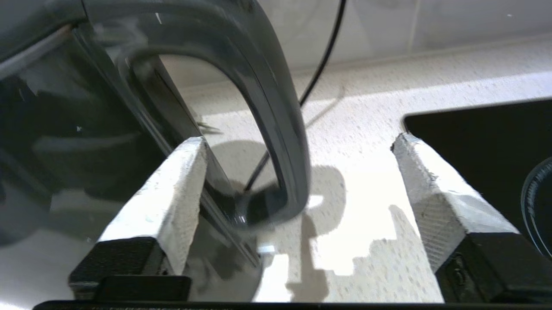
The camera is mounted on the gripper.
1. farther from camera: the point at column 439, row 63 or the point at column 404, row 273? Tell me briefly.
The point at column 439, row 63 is deeper.
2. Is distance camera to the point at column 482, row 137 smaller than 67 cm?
Yes.
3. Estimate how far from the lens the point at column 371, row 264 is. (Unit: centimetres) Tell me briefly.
The point at column 371, row 264 sits about 25.1 cm away.
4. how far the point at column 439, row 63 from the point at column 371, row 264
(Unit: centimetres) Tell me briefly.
Roughly 28.3 cm in a straight line.
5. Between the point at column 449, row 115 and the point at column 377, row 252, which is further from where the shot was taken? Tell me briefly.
I'd go with the point at column 449, row 115.
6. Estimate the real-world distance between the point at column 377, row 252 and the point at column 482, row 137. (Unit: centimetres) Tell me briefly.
About 18.7 cm.
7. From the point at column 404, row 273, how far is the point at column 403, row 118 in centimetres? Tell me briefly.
Somewhere around 19.7 cm.
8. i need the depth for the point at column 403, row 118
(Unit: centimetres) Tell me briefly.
The depth is 35.6 cm.
